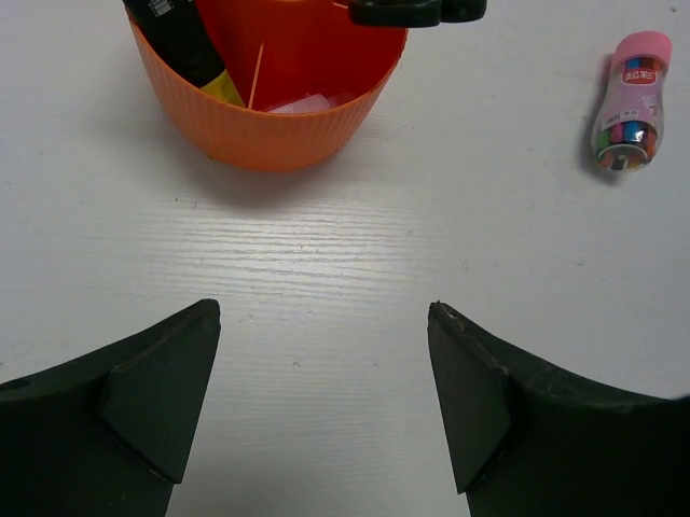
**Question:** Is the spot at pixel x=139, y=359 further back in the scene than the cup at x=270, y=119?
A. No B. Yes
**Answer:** A.

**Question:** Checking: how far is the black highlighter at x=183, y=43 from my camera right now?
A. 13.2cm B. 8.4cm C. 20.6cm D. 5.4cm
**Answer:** C.

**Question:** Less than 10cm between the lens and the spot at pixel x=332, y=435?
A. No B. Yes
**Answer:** A.

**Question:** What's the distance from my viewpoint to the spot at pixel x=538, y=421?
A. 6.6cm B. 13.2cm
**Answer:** A.

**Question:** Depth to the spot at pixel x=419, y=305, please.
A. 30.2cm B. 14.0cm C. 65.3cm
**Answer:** A.

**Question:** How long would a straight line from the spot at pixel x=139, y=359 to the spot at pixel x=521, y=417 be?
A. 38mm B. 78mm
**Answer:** B.

